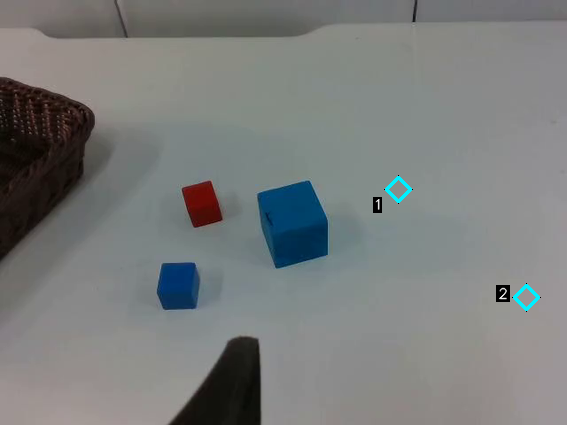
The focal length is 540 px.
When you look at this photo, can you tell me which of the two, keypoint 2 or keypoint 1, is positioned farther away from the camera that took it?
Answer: keypoint 1
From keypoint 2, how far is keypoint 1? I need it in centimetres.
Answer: 15.2
